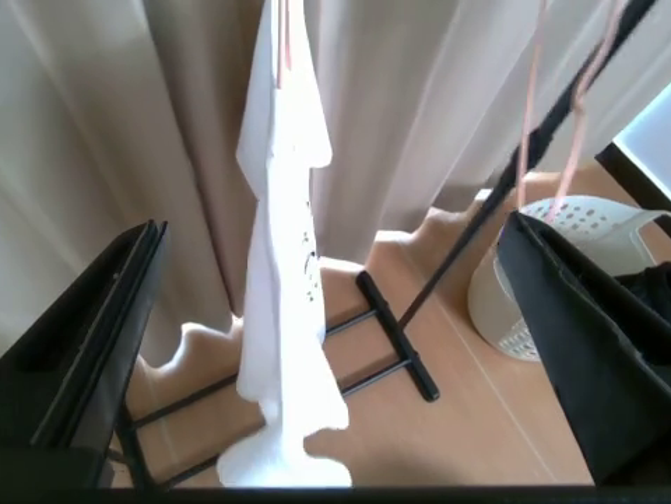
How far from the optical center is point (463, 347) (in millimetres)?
1310

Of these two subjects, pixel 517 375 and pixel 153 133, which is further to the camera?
pixel 517 375

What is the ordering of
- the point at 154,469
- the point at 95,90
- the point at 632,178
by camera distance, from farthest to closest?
the point at 632,178
the point at 154,469
the point at 95,90

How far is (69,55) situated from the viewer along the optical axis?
437mm

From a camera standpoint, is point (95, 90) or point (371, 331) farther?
point (371, 331)

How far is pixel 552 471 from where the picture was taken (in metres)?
1.159

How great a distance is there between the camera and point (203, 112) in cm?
58.5

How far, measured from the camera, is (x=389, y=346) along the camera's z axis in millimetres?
1292

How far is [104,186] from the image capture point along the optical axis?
63.4 centimetres

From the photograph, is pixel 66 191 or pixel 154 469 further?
pixel 154 469

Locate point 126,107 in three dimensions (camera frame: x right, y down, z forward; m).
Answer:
(-0.250, -0.173, 0.522)

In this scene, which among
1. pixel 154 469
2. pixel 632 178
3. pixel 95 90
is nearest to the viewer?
pixel 95 90

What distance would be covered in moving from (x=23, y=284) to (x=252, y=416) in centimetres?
66.5

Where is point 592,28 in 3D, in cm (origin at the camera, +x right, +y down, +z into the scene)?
(42.0, -36.7, 78.1)

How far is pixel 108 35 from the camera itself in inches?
17.37

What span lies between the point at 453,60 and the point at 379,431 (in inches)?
34.63

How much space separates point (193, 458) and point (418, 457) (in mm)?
561

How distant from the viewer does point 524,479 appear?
1.141 meters

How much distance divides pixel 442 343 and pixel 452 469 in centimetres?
32.7

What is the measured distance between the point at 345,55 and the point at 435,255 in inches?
35.53

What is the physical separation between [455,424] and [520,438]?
0.545 feet

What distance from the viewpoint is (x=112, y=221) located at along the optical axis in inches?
27.64

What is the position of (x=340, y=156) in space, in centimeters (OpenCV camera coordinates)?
(0.6, -17.9, 85.6)
